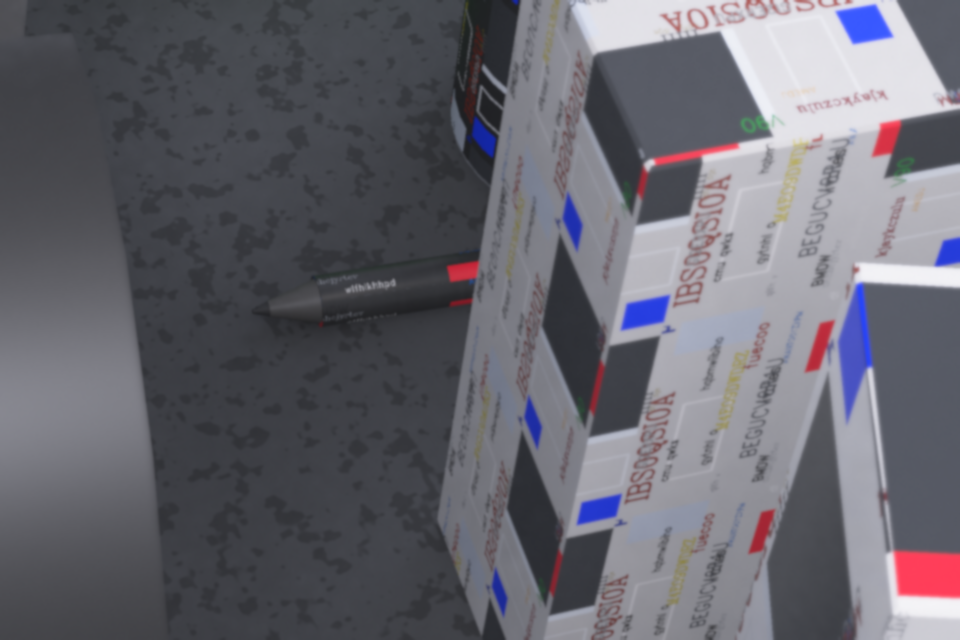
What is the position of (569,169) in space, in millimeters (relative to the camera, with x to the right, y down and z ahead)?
(17, -28, 563)

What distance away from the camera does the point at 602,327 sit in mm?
562

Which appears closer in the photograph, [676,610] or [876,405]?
[876,405]

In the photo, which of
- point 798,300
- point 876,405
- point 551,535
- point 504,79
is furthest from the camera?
point 504,79

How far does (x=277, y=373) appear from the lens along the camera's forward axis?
73.2 cm

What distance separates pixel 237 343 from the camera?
0.74 m

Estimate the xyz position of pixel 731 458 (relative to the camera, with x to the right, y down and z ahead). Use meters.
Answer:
(0.051, 0.028, 0.607)

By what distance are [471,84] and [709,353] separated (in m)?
0.20

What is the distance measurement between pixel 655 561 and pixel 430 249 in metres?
0.16

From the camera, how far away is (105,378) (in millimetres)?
297

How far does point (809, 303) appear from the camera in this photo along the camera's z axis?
22.47 inches

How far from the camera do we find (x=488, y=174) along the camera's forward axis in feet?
2.52

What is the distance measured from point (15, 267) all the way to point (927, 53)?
0.28 metres

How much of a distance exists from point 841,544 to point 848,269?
81 mm

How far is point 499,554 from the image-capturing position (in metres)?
0.66

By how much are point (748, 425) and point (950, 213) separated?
0.07 m

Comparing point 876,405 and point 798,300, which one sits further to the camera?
point 798,300

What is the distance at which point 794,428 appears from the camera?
60.5cm

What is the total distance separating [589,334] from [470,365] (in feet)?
0.29

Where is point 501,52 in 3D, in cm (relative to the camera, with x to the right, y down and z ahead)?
(0.5, -6.6, 73.5)

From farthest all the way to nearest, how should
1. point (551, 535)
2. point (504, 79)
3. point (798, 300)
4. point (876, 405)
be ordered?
point (504, 79) → point (551, 535) → point (798, 300) → point (876, 405)

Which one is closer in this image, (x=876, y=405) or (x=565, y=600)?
(x=876, y=405)

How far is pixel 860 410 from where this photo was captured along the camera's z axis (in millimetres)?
491
